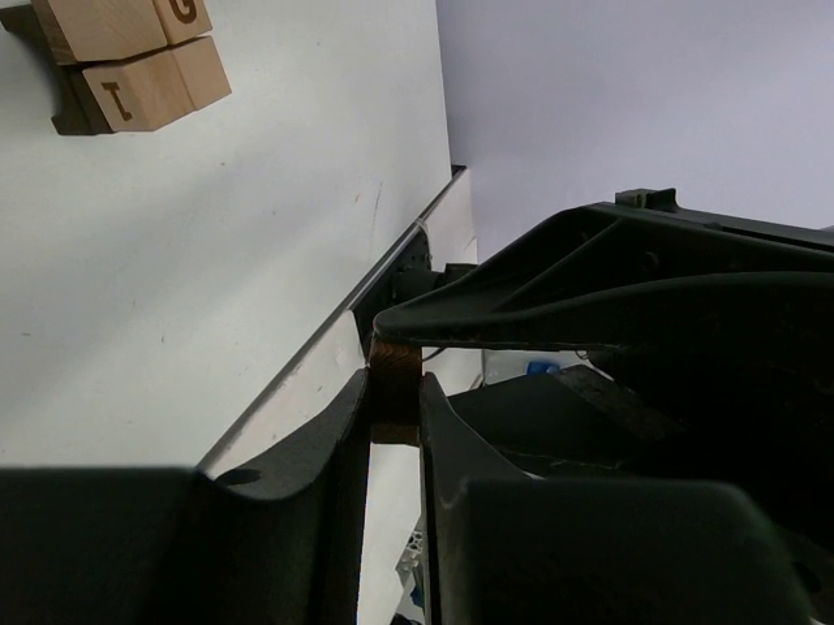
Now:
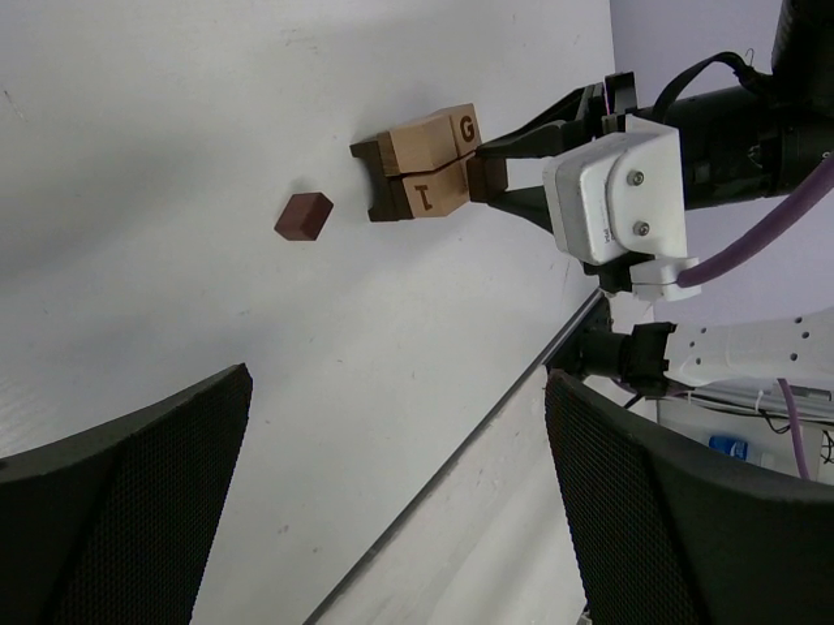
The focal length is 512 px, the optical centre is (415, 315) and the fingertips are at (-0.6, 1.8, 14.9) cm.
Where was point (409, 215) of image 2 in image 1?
[107, 127]
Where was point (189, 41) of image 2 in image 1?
out of view
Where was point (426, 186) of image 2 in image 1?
[117, 84]
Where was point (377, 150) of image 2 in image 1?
[35, 20]
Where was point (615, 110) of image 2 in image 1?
out of view
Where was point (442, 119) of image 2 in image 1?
out of view
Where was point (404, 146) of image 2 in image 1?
[70, 16]
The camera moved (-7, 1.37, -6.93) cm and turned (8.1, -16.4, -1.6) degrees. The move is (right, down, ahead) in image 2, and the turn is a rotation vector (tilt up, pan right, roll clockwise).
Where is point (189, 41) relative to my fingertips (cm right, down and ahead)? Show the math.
Same point in image 1: out of view, so can't triangulate
Estimated depth ≈ 28.1 cm
Right of the camera ≈ -12.6 cm
Down from the camera ≈ -15.3 cm
From the fingertips = (right, down, depth) - fingertips = (-12.6, -15.3, 28.1) - (-0.6, 1.8, 14.9) = (-12.0, -17.1, 13.2) cm
Would closing now pinch that exact spot? no
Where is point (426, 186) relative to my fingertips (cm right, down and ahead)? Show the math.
Same point in image 1: (117, 84)
Lens distortion: small
With the camera's turn undone = (117, 84) rotated by (-8.1, 16.4, 1.6) degrees = (303, 181)
Shift in x = 303 - 426 = -123 px
Pixels from centre = 303 - 415 = -112 px
Depth = (focal length × move right - pixels from centre × move ahead) / shift = (512 × (-7) - (-112) × (-6.93)) / (-123) = (-3584 - 776.16) / (-123) = -4360.16 / (-123) = 35.4 cm
Right of the camera = (x - centre x) × depth / focal length = (426 - 415) × 35.4 / 512 = 0.8 cm
Down from the camera = (y - centre y) × depth / focal length = (186 - 315) × 35.4 / 512 = -8.9 cm
From the fingertips = (right, down, depth) - fingertips = (0.8, -8.9, 35.4) - (-0.6, 1.8, 14.9) = (1.4, -10.7, 20.5) cm
Would closing now pinch that exact spot? no
